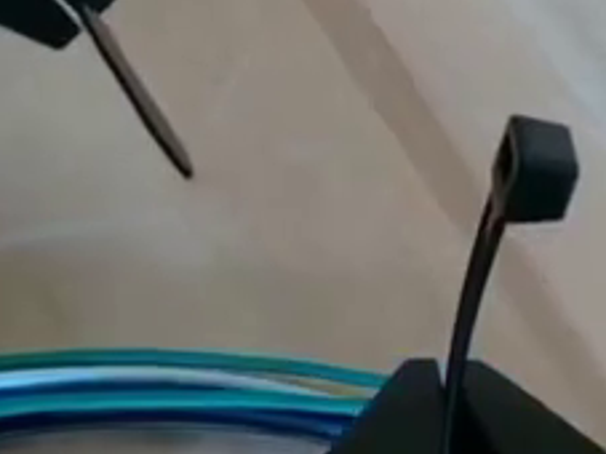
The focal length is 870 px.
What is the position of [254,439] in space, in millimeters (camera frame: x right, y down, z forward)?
(-8, 36, 144)

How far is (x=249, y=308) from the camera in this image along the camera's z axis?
153 millimetres

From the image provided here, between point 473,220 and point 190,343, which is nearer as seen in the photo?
point 190,343

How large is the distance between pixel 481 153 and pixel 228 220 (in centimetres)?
5.6

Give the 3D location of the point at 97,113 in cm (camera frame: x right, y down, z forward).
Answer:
(-3.7, -2.1, 16.0)

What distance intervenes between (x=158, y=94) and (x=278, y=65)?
0.083ft

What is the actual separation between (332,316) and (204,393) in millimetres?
27

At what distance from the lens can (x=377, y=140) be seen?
17.3 cm

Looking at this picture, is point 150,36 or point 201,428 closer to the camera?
point 201,428

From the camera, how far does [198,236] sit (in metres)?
0.16

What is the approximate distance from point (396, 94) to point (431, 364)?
0.302 ft

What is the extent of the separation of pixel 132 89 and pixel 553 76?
92mm

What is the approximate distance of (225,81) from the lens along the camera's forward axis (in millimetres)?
169

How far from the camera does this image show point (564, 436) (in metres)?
0.08

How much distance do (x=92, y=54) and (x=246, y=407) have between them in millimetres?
72

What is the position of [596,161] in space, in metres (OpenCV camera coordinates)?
(0.064, -0.014, 0.184)

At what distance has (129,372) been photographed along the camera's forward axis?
14.2 centimetres

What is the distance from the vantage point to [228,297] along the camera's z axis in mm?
153

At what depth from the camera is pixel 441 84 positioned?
0.18m

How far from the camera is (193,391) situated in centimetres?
14.3
